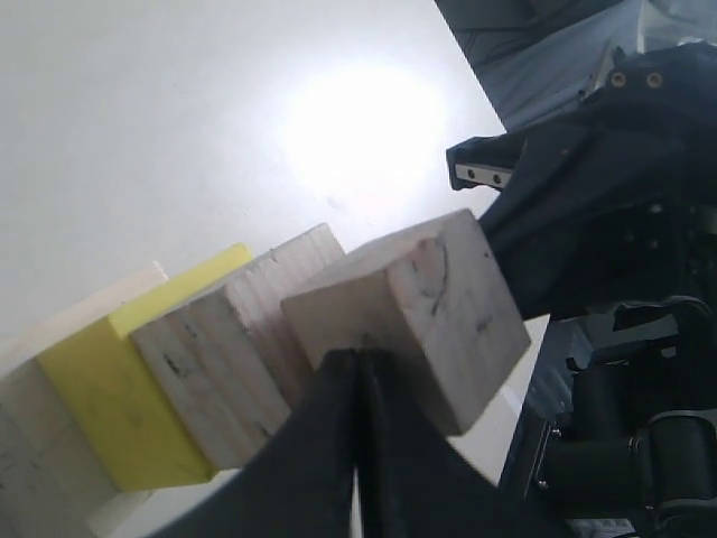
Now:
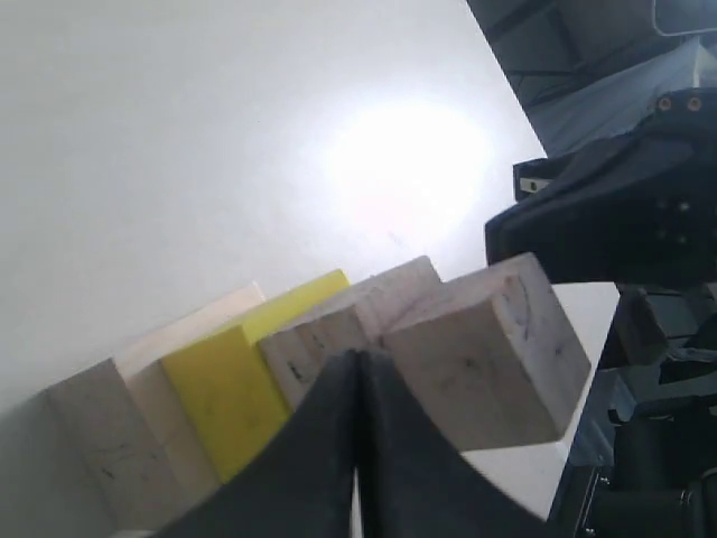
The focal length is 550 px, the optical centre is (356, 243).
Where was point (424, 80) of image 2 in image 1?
[359, 34]
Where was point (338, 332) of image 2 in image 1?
[209, 318]
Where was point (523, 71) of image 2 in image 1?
[475, 28]
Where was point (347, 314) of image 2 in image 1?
[217, 297]
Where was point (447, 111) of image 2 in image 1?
[386, 67]
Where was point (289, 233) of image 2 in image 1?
[211, 205]
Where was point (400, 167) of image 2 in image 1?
[336, 128]
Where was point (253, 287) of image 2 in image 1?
[153, 267]
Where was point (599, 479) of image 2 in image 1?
[552, 431]
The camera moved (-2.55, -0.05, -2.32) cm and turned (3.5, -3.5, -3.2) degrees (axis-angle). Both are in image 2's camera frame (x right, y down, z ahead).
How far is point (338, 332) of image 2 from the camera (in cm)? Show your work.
Same point in image 1: (209, 318)
Lens distortion: small
With the camera's turn undone = (209, 318) rotated by (-3.5, 3.5, 3.2) degrees = (238, 344)
Disparity in x = 238 - 338 = -100 px
Pixels from centre = 238 - 356 = -118 px
Depth = (focal length * move right - pixels from centre * move ahead) / disparity = (550 * (-2.55) - (-118) * (-2.32)) / (-100) = (-1402.5 - 273.76) / (-100) = -1676.26 / (-100) = 16.8 cm
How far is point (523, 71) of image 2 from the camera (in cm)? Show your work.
Same point in image 1: (475, 28)
Lens distortion: small
With the camera's turn undone = (475, 28) rotated by (-3.5, 3.5, 3.2) degrees = (519, 71)
Disparity in x = 519 - 523 = -4 px, too small to triangulate
Estimated depth ~ 259.0 cm
